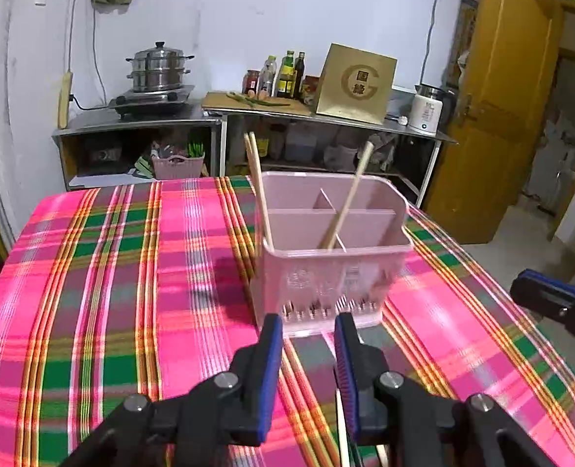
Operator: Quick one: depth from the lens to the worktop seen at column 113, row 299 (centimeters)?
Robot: 30.8 cm
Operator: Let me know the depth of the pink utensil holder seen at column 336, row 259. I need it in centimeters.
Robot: 26.0 cm
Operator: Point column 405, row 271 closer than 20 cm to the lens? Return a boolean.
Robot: false
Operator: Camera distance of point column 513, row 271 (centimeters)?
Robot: 166.7 cm
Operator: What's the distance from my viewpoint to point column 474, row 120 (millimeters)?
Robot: 1314 mm
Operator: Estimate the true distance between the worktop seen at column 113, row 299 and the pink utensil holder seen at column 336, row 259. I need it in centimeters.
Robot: 25.8 cm
